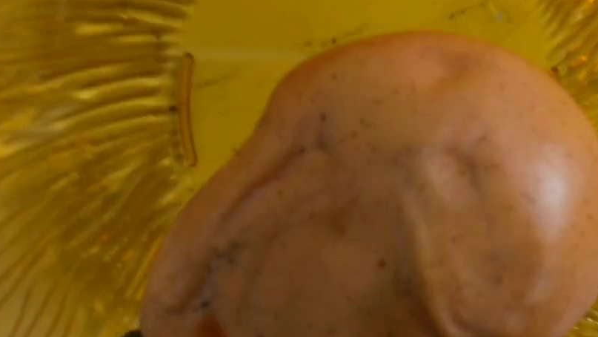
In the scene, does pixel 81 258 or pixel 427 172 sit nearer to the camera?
pixel 427 172

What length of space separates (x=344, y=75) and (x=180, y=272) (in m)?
0.036

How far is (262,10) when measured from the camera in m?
0.173

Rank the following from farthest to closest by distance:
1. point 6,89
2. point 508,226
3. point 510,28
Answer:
point 510,28, point 6,89, point 508,226

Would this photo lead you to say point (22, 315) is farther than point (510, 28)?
No

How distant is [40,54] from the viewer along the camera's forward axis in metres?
0.158

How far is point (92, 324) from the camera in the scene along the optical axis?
0.167 meters

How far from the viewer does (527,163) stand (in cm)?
8.1

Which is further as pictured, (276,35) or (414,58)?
(276,35)

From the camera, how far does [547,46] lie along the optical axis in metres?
0.186

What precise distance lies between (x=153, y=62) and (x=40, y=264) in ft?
0.184

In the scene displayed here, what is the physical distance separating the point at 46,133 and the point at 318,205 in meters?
0.099

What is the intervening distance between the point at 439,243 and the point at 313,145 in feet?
0.068

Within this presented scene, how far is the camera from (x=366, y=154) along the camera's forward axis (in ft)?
0.274

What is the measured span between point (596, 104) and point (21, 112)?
0.152m

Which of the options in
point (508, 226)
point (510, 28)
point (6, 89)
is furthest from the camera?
point (510, 28)

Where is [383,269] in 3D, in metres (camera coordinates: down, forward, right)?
(0.012, 0.082, 0.010)

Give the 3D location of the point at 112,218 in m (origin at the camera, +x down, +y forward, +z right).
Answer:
(0.013, 0.170, -0.047)

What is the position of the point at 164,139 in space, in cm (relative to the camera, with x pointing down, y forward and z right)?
(-0.7, 17.2, -3.4)

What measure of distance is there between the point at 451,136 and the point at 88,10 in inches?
4.31

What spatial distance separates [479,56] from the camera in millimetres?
88

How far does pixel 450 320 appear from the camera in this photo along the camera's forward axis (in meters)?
0.081

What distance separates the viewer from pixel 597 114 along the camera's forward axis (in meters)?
0.191
